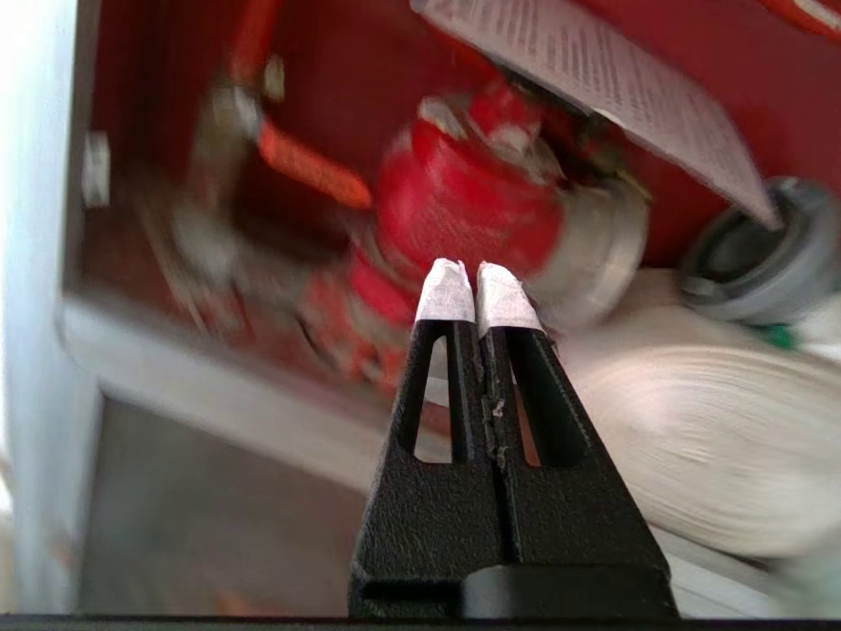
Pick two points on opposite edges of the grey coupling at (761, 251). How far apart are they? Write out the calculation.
Physical size ≈ 8.8 cm
Opposite edges: (731, 209), (805, 313)
Size in pixels = √((805 − 731)² + (313 − 209)²) = 128 px
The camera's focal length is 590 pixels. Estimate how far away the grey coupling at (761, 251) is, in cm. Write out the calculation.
Depth = focal length × physical size ÷ size in pixels = 590 × 8.8 ÷ 128 = 40.6 cm
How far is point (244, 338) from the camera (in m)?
0.43
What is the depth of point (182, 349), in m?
0.40
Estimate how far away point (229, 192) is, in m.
0.41
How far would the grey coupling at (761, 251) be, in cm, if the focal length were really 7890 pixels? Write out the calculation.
Depth = focal length × physical size ÷ size in pixels = 7890 × 8.8 ÷ 128 = 542.4 cm
